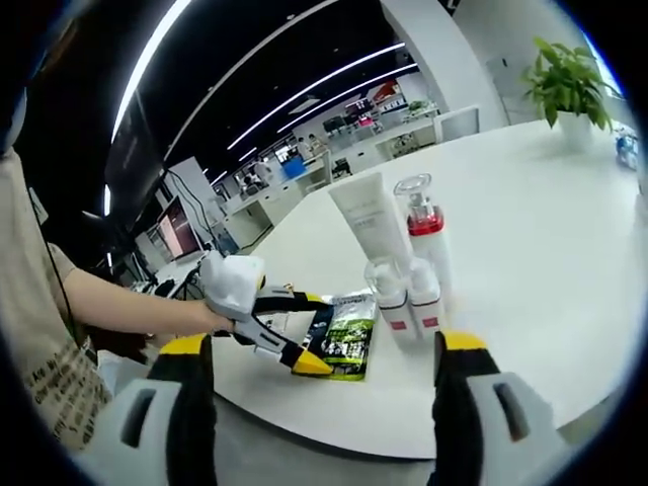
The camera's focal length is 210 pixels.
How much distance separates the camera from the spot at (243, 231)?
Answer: That's 391.1 centimetres.
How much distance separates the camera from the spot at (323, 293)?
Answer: That's 40.1 centimetres.
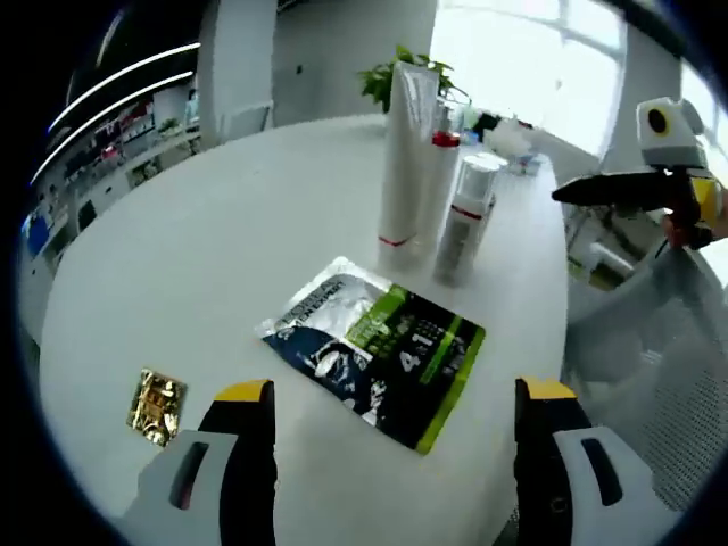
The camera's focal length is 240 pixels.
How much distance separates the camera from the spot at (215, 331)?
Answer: That's 17.0 centimetres.
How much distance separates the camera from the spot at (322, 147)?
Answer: That's 58.7 centimetres.
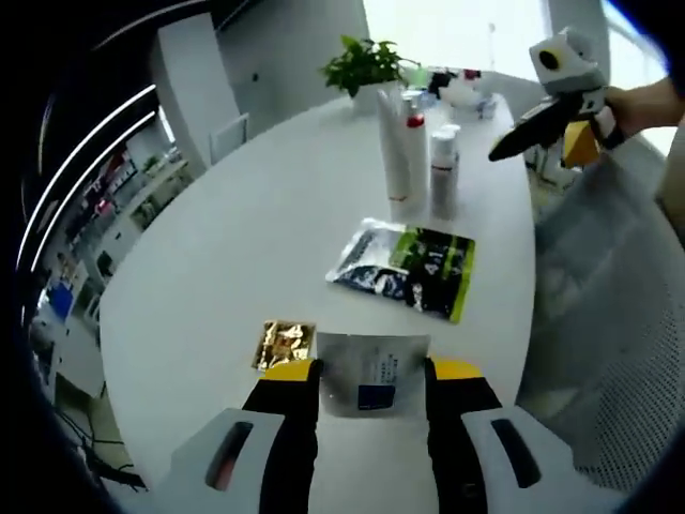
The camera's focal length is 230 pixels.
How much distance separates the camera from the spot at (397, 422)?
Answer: That's 16.1 centimetres.
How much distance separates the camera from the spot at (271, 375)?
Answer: That's 8.3 centimetres.
